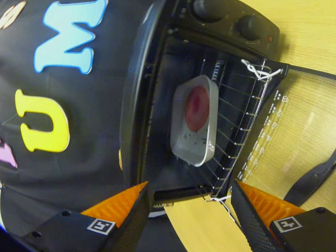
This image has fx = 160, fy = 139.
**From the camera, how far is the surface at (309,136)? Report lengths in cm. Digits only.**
14.6

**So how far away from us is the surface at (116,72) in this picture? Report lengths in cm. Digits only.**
55.4

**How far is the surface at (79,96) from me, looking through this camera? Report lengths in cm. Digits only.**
54.6

